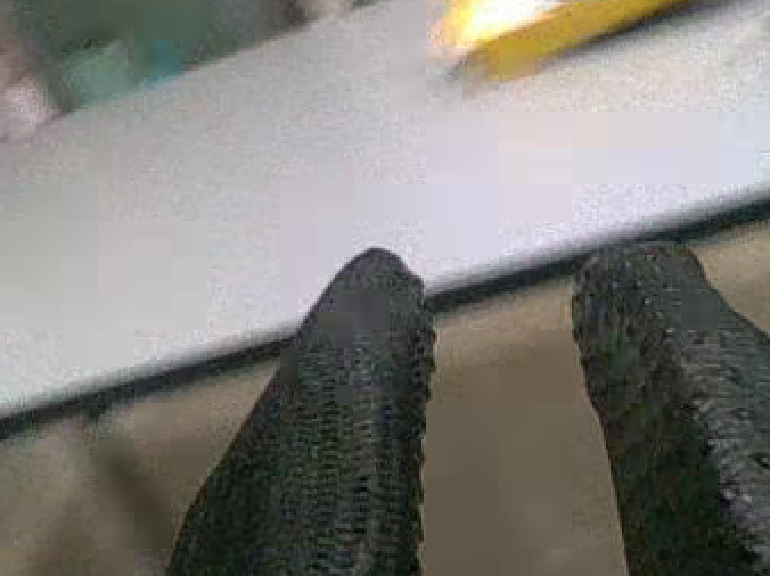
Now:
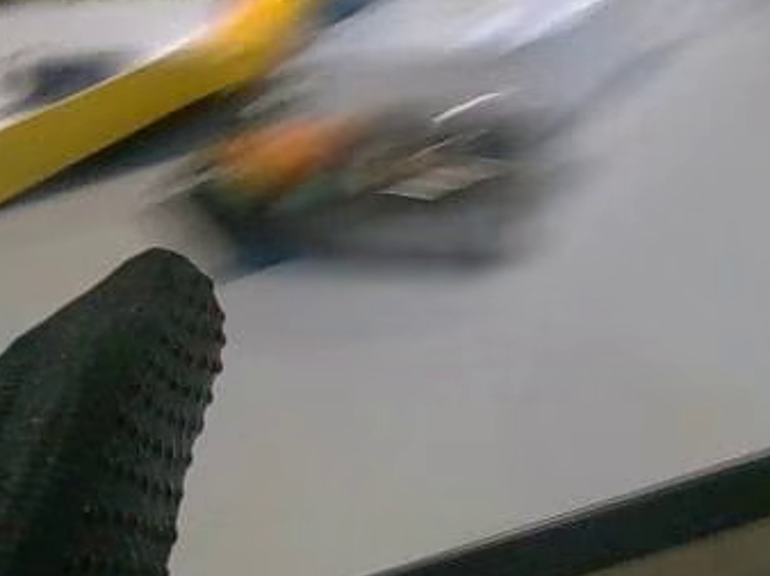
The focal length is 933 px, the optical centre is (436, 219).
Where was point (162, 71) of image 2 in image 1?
out of view
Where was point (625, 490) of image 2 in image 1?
out of view
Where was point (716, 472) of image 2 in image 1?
out of view
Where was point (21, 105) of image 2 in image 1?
out of view
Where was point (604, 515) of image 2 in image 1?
out of view
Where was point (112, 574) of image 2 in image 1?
on the gripper
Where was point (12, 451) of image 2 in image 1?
on the gripper
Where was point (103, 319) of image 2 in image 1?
on the gripper
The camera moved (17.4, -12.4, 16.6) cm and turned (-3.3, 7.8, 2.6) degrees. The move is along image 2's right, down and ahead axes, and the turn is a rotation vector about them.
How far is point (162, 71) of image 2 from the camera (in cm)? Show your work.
Match in image 1: out of view, so can't triangulate
Depth ≈ 36.1 cm
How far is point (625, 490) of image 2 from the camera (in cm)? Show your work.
Match in image 1: out of view, so can't triangulate
Depth ≈ 16.7 cm
